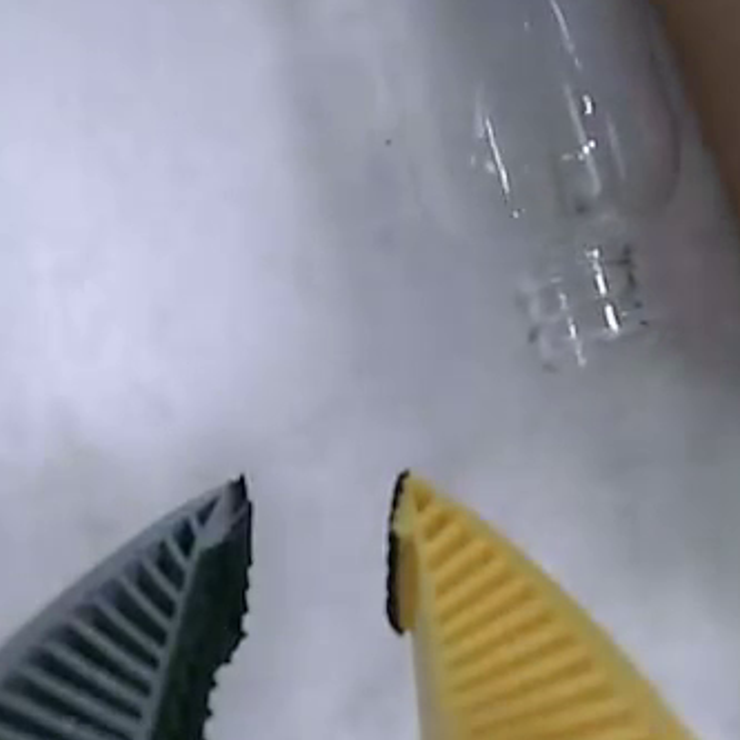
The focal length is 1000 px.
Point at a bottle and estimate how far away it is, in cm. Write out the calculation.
Position in the image: (543, 103)
Edges: (407, 113), (657, 62)
Size in the image = √((657 - 407)² + (113 - 62)²) = 255 px
True size ≈ 4.9 cm
Distance = focal length × true size / size in the image = 1000 × 4.9 / 255 = 19.2 cm
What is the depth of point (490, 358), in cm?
18.6
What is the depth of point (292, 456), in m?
0.19
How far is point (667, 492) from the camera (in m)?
0.17
